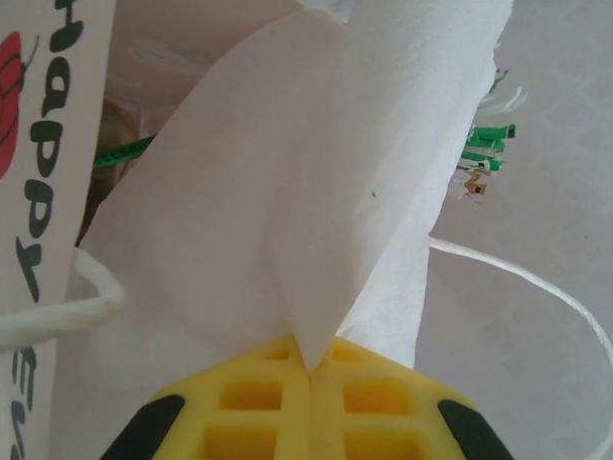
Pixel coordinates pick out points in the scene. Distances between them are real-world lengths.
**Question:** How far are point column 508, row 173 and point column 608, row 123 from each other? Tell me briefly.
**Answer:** I'd say 0.121 meters.

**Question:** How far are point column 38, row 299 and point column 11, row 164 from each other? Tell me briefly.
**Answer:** I'd say 0.039 meters.

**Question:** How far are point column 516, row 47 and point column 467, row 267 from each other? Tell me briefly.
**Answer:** I'd say 0.320 meters.

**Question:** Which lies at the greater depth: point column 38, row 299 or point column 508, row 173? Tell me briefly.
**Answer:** The farther one is point column 508, row 173.

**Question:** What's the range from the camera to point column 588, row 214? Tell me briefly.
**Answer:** 0.472 meters, roughly.

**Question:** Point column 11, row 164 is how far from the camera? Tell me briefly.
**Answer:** Close to 0.098 meters.

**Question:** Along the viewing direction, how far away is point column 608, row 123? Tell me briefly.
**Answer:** 0.473 meters or so.

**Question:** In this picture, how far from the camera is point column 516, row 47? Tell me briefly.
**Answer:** Estimated at 0.556 meters.

